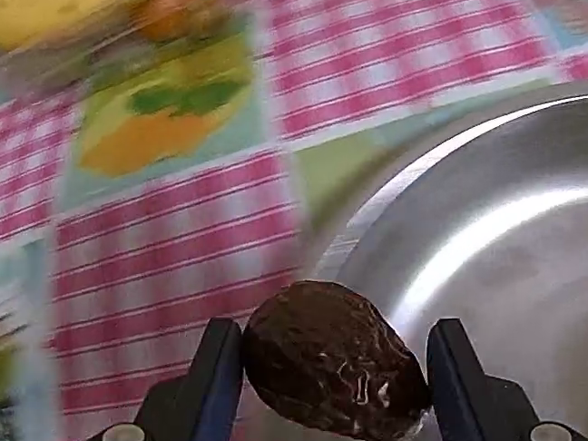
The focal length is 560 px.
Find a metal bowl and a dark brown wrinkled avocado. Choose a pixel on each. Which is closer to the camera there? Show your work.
Metal bowl: at (566, 220), depth ≈ 19.1 cm
Dark brown wrinkled avocado: at (324, 359), depth ≈ 11.0 cm
Depths: 11.0 < 19.1
Closer to the camera: dark brown wrinkled avocado
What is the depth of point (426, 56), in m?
0.241
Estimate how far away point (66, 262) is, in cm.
24.3
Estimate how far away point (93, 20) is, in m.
0.264
